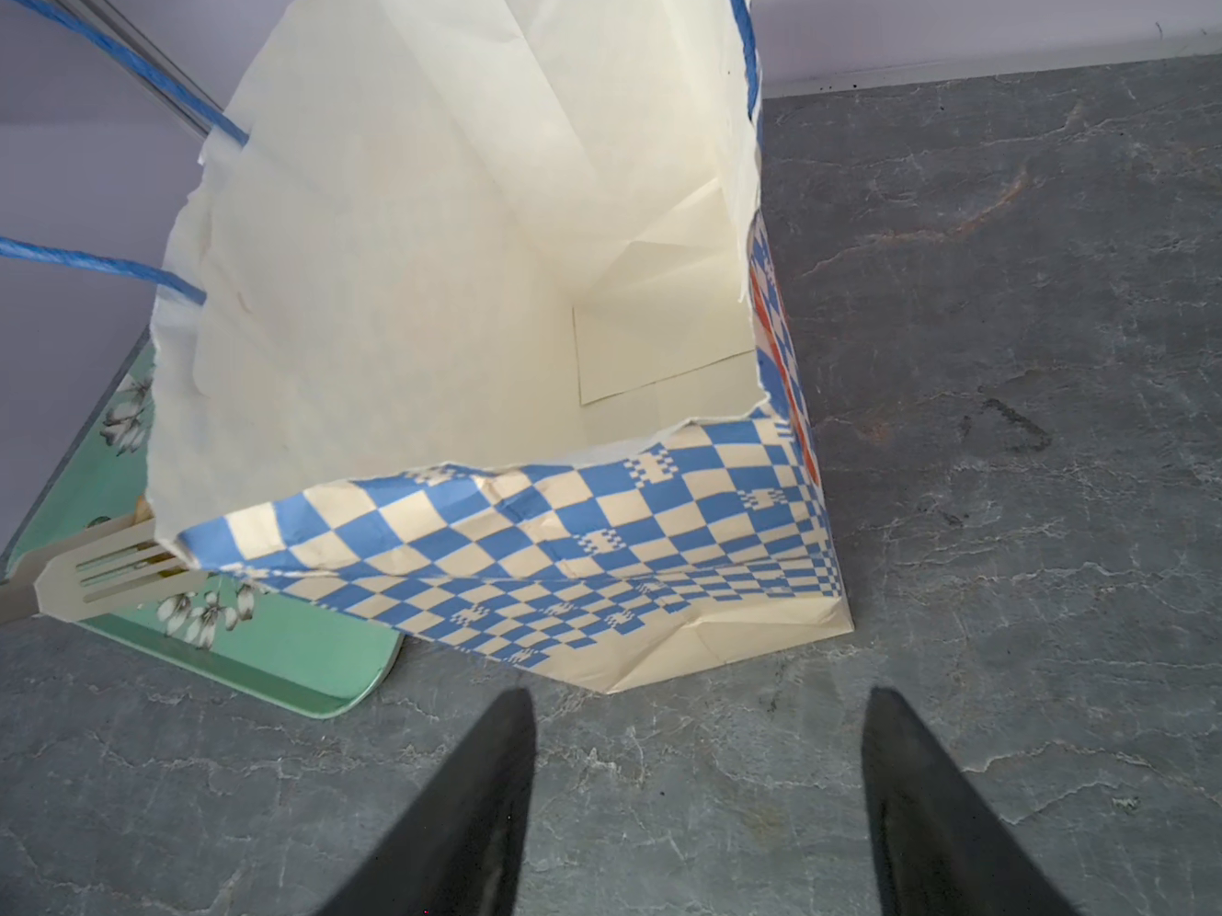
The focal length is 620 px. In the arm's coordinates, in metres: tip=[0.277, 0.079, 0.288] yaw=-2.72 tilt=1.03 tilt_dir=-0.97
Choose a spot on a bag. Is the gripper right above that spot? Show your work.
Bag: at (376, 245)
Spot straight below the gripper: (840, 755)
Offset right in the image ≈ -0.174 m
Offset up in the image ≈ 0.194 m
Image right, in the arm's axes = (cos(yaw), sin(yaw)) = (cos(-2.72), sin(-2.72)) = (-0.912, -0.409)
Image up, in the arm's axes = (-sin(yaw), cos(yaw)) = (0.409, -0.912)
Move = offset right × image right + offset up × image up = -0.174 × (-0.912, -0.409) + 0.194 × (0.409, -0.912) = (0.238, -0.106) m
Goal = tip + move = (0.277, 0.079) + (0.238, -0.106) = (0.515, -0.027) m
Distance to move = √(0.238² + (-0.106)²) = 0.261 m
Lined up (within 0.02 m)? 0.261 ≥ 0.02, so no
